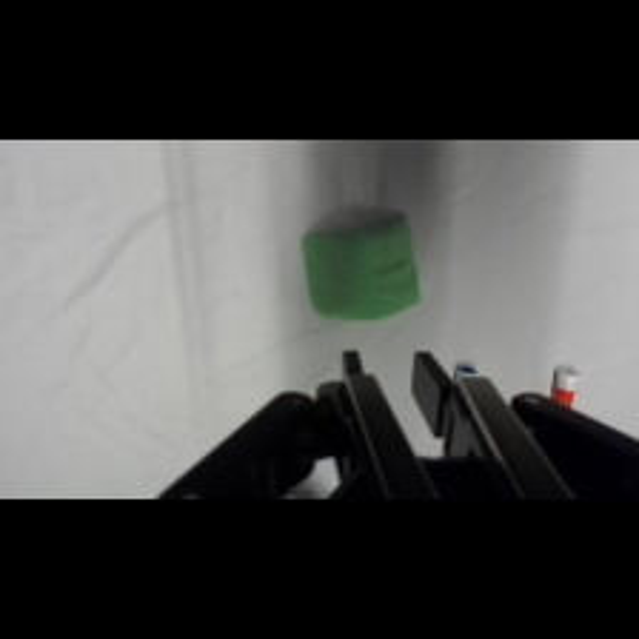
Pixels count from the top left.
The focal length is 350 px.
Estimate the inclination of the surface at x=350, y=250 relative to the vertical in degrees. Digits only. 75
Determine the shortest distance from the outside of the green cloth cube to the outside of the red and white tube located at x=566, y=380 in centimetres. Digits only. 16
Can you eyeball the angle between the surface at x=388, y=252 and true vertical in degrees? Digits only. 66
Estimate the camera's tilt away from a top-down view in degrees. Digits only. 14
